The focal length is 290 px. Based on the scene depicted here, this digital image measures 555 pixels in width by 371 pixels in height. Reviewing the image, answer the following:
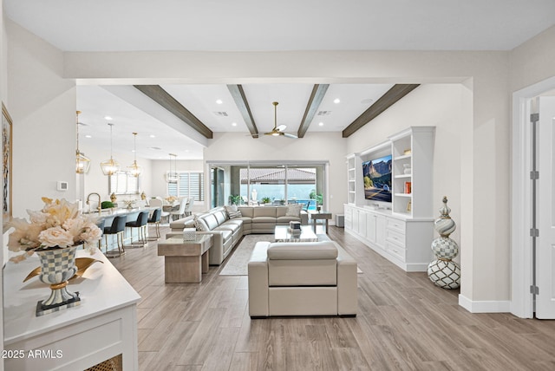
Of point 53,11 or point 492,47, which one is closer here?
point 53,11

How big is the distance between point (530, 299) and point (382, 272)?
5.98 feet

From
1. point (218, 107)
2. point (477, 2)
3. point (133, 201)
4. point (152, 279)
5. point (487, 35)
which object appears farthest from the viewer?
point (133, 201)

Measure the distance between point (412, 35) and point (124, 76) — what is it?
2.99m

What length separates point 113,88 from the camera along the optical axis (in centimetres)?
404

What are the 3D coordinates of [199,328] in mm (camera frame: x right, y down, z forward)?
(-770, 1399, 2816)

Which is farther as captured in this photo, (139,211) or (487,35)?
(139,211)

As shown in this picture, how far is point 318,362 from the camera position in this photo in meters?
2.25

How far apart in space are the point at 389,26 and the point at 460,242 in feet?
9.88

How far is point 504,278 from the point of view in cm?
311

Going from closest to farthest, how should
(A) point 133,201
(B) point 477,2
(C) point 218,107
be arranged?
(B) point 477,2
(C) point 218,107
(A) point 133,201

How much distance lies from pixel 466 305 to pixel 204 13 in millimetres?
3971

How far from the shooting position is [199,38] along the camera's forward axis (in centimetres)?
284

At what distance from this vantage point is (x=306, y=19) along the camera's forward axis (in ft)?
8.31

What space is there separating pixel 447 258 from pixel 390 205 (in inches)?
95.0

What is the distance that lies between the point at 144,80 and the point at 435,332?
391 cm

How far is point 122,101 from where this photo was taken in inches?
173

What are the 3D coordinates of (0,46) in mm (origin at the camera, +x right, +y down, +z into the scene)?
(-1111, -558, 1151)

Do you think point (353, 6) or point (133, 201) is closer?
point (353, 6)

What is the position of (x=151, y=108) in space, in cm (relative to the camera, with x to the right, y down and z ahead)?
(-228, -139, 519)

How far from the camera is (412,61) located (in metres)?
3.14

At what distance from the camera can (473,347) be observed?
2.46 metres

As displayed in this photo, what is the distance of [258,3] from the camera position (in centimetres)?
231
